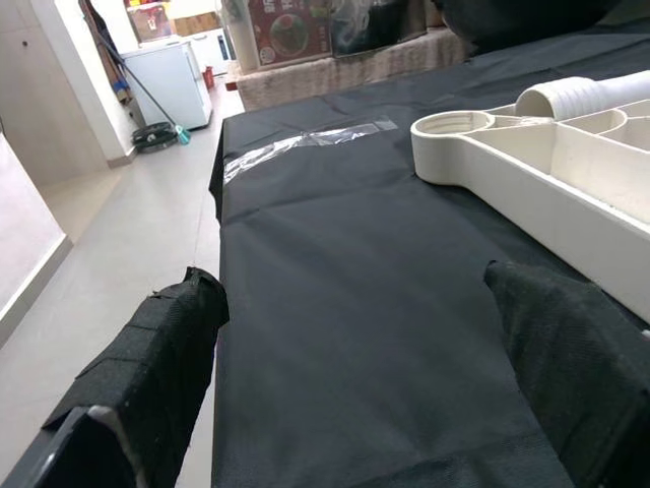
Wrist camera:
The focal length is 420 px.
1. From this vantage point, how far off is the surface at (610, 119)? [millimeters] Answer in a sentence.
Measured from the camera, the surface at (610, 119) is 250 mm away.
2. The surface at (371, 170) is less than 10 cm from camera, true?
no
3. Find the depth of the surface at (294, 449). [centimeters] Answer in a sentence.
Along the camera's viewing axis, the surface at (294, 449) is 13.8 cm out.
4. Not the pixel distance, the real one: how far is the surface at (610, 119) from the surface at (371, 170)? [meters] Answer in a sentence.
Taking depth into account, the surface at (610, 119) and the surface at (371, 170) are 0.157 m apart.
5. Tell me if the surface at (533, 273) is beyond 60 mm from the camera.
yes
